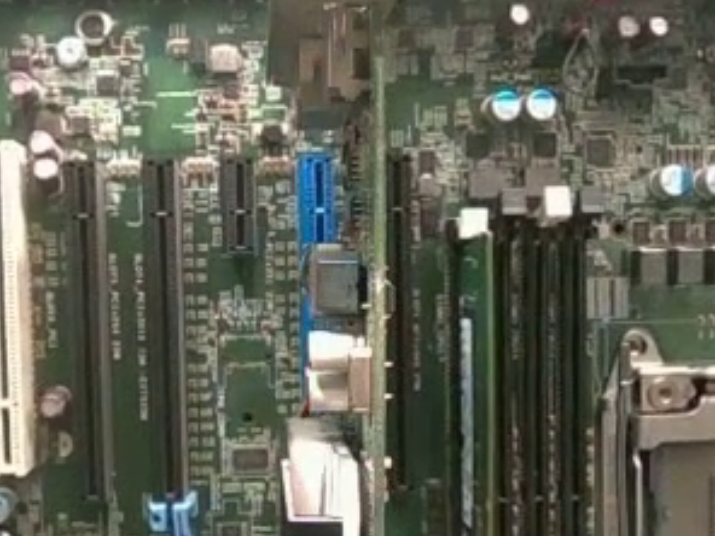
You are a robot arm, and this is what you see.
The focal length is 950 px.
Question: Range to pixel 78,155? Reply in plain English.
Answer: Roughly 25 cm.

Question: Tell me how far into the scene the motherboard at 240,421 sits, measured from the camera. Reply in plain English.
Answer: Roughly 25 cm from the viewpoint.

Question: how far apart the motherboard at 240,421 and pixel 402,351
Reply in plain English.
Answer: It's about 5 cm.

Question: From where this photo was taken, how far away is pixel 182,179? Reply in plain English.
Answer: Maybe 25 cm.

